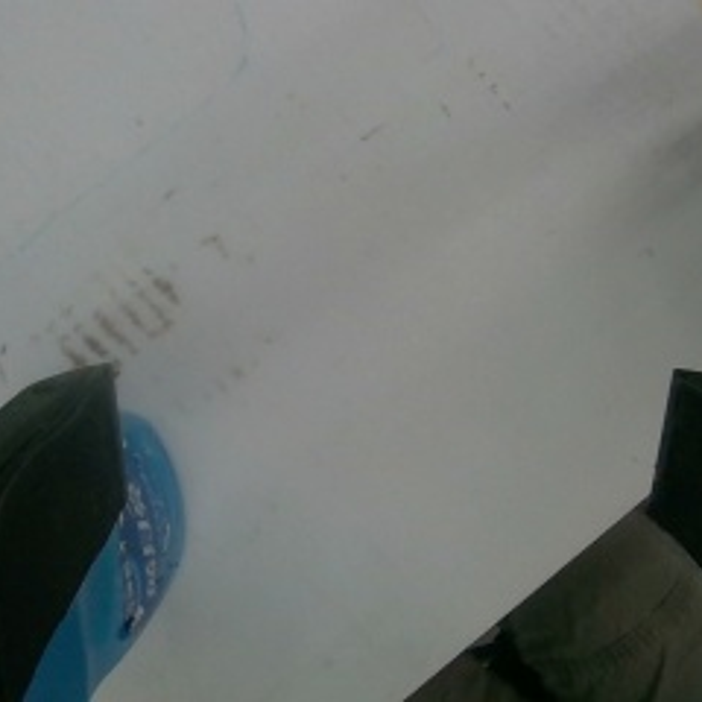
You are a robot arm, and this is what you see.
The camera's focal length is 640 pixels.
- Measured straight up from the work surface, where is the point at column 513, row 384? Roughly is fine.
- 0 centimeters
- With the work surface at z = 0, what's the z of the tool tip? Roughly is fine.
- 21 centimeters
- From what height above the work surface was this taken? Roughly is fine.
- 32 centimeters
